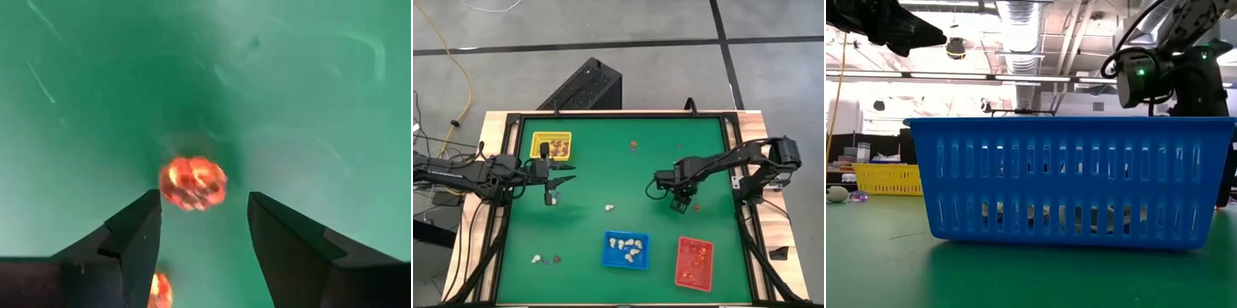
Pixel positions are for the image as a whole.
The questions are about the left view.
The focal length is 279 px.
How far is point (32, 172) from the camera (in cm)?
10.9
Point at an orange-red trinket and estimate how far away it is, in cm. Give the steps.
Location: (194, 181)
Edges: (159, 183), (225, 183)
Size in the image = 225 - 159 = 66 px
Real size: about 2.6 cm
Distance from the camera = focal length * real size / size in the image = 279 * 2.6 / 66 = 11.0 cm
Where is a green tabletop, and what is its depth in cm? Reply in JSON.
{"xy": [32, 111], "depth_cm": 9.8}
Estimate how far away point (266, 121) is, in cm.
10.6
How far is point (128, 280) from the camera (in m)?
0.07
